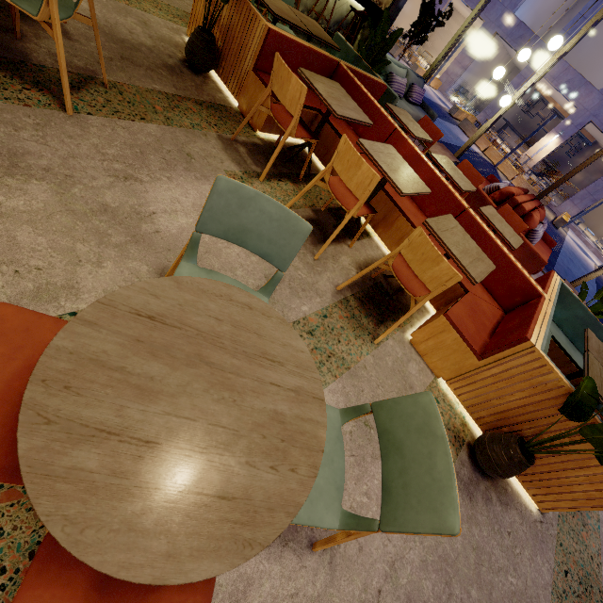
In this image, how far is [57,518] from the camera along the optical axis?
1.79ft

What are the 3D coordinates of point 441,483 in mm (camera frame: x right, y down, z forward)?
(464, 605, 1000)

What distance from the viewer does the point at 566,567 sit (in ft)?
7.50

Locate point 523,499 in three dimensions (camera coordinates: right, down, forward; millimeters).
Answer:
(1792, 1602, 2436)

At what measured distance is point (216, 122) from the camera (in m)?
3.00

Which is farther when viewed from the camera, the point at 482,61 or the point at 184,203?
the point at 482,61

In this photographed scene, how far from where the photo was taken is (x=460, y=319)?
2535 mm

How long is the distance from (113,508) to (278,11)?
4762 millimetres

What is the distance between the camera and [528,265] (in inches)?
200

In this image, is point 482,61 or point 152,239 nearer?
point 152,239

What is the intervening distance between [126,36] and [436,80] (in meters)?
23.3

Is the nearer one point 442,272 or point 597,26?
point 442,272

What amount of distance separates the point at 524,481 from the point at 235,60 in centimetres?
483

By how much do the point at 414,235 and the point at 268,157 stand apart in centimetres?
188

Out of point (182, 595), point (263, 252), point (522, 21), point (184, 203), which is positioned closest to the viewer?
point (182, 595)

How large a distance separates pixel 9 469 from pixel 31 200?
58.4 inches

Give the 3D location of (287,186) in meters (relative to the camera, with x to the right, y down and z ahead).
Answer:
(-0.14, -1.18, 3.08)

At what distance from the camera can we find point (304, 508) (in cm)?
107

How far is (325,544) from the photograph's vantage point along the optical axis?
133 centimetres

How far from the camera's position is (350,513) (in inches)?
44.1

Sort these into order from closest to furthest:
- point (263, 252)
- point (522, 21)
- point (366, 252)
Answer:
point (263, 252)
point (366, 252)
point (522, 21)

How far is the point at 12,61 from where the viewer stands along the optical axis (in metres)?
2.05

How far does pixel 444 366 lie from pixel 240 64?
3664mm
